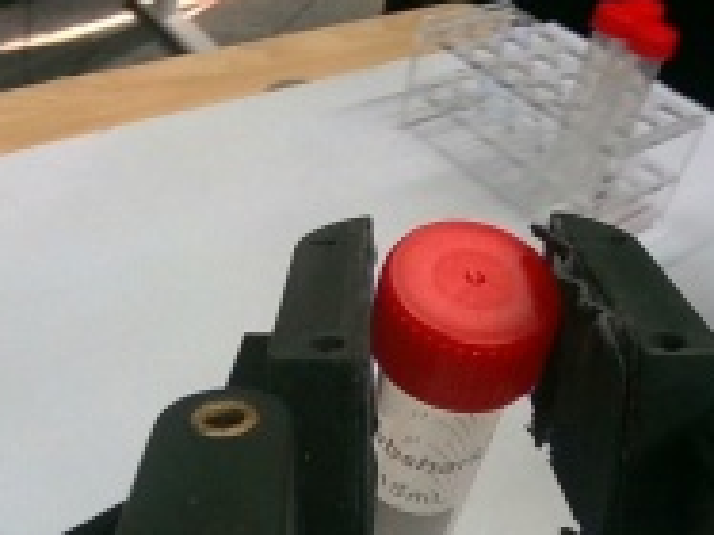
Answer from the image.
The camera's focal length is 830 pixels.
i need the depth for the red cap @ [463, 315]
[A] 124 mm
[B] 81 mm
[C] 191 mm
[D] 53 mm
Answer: B
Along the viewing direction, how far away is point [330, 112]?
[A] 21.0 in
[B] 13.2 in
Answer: A
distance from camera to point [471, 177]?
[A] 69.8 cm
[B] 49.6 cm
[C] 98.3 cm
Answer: B
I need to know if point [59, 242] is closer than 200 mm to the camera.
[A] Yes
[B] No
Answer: B
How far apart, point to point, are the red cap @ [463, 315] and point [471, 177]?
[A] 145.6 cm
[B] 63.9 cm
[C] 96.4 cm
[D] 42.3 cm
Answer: D
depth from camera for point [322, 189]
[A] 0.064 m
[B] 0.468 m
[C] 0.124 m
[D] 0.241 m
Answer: B
